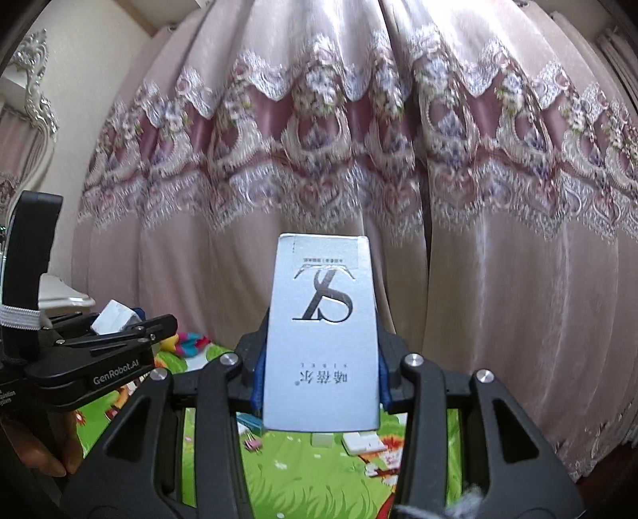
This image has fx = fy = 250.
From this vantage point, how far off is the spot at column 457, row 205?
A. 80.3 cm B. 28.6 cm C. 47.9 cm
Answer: C
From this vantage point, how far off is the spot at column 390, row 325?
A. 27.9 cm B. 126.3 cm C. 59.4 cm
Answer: C
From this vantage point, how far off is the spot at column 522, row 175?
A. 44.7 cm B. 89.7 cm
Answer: A
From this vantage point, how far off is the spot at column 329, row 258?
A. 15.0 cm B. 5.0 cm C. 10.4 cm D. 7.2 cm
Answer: C
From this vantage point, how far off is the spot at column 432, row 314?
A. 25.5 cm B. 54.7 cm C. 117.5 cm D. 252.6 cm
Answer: B
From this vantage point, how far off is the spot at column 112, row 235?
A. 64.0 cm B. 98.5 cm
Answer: A
